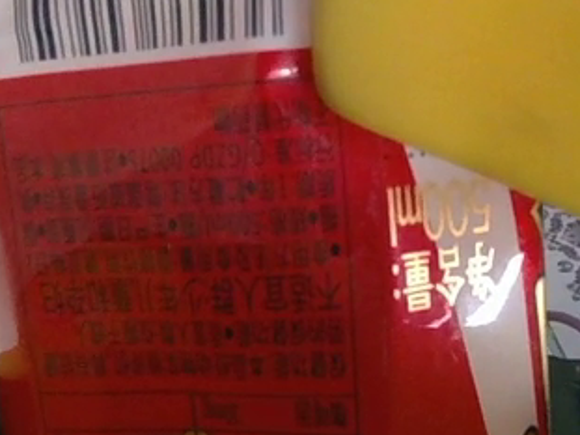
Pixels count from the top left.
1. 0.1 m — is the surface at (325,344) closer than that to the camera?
yep
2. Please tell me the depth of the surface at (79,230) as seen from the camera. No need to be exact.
8 cm from the camera.
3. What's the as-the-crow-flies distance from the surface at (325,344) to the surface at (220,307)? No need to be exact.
Around 1 cm.
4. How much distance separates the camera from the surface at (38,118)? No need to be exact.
8 cm, roughly.
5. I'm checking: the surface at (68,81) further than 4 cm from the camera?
yep
